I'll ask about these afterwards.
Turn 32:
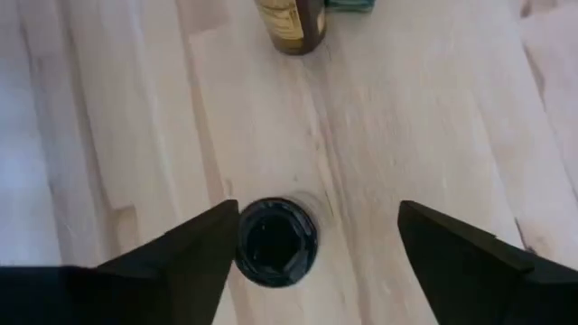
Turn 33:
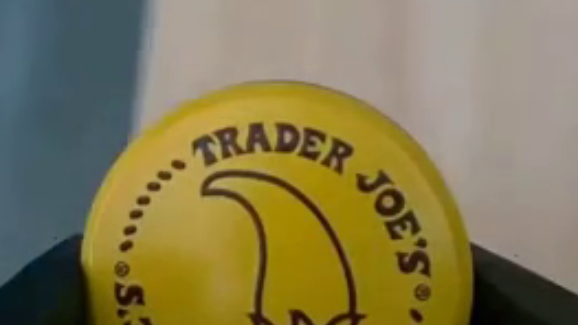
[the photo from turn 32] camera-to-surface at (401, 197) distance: 24.0 cm.
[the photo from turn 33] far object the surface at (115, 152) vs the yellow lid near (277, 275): The surface at (115, 152).
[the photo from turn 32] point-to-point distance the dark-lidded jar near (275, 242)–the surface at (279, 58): 18.2 cm.
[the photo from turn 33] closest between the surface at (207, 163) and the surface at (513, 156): The surface at (207, 163).
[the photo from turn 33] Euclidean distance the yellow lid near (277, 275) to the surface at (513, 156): 15.1 cm.
